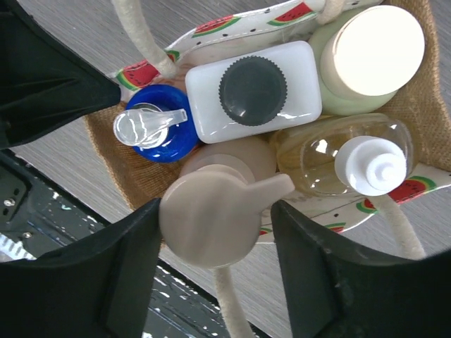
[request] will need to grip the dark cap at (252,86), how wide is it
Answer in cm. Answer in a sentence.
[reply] That'd be about 3.4 cm.
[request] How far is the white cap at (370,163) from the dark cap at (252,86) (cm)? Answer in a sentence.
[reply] They're about 6.8 cm apart.
